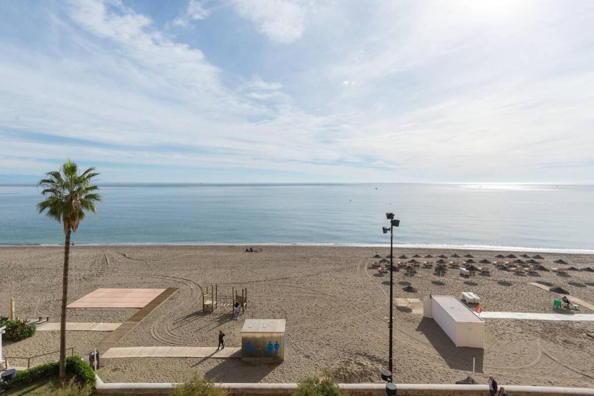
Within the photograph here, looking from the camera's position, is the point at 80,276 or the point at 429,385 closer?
the point at 429,385

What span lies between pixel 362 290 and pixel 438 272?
39.3ft

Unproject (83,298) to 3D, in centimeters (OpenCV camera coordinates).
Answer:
(-1849, 868, 2458)

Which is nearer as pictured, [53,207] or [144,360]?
[53,207]

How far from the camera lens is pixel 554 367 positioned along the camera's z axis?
592 inches

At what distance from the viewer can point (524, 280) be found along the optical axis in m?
30.2

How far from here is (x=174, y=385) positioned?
11.7 meters

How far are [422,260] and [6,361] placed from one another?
41.3m

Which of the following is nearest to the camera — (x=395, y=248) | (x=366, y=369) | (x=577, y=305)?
(x=366, y=369)

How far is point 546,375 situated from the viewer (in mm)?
14258

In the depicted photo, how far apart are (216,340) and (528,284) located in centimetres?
3053

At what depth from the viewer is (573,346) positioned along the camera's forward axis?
56.3 ft

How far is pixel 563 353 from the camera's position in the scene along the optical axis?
16312 millimetres

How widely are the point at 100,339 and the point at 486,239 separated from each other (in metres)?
72.7

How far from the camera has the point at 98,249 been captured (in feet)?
155

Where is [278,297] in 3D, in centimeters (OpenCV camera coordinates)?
(-161, 878, 2500)

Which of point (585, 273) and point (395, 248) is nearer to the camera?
point (585, 273)

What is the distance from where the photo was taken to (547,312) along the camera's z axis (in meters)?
22.1

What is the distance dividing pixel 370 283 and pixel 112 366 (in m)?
22.3

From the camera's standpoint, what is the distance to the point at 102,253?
43156 millimetres

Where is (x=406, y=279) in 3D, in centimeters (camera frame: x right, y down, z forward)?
(1170, 875, 3041)

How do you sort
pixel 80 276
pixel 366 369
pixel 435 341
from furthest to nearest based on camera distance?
pixel 80 276 > pixel 435 341 > pixel 366 369

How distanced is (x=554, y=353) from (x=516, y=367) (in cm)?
365
